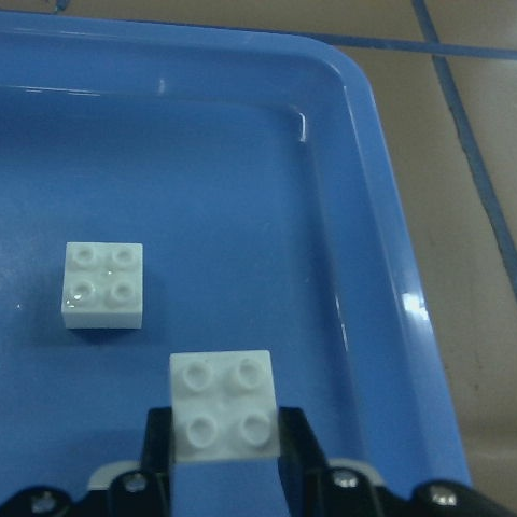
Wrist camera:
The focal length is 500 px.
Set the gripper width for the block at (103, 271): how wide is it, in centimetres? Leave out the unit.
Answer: 3.1
